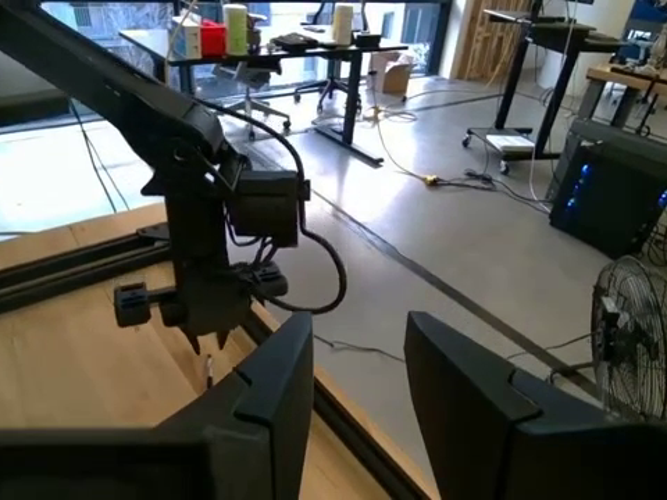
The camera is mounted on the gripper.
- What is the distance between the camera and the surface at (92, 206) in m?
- around 2.41m
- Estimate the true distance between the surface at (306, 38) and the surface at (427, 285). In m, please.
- around 1.56m
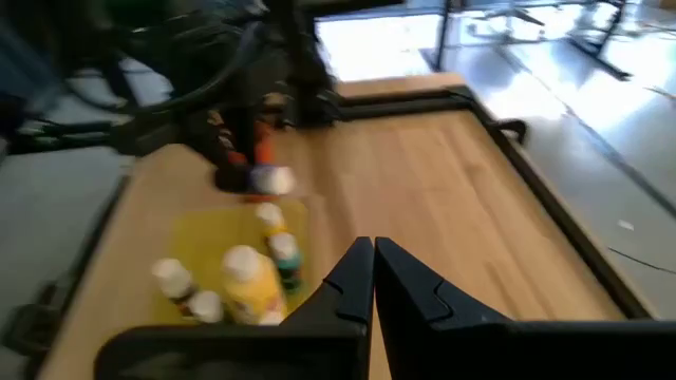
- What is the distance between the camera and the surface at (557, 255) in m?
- around 0.50m
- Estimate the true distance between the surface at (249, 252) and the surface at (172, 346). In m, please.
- around 0.30m
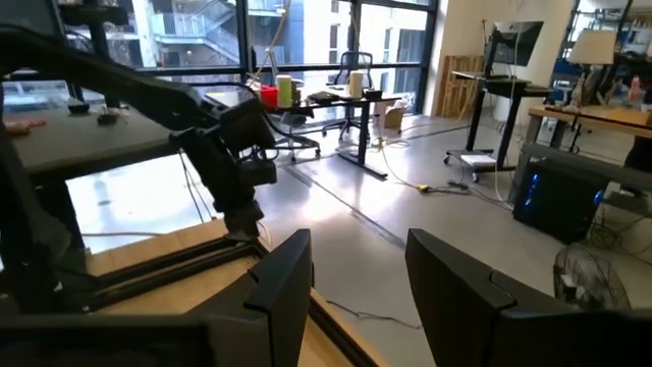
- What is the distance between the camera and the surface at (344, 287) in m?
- around 1.87m
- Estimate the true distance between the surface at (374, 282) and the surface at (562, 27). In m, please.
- around 4.11m
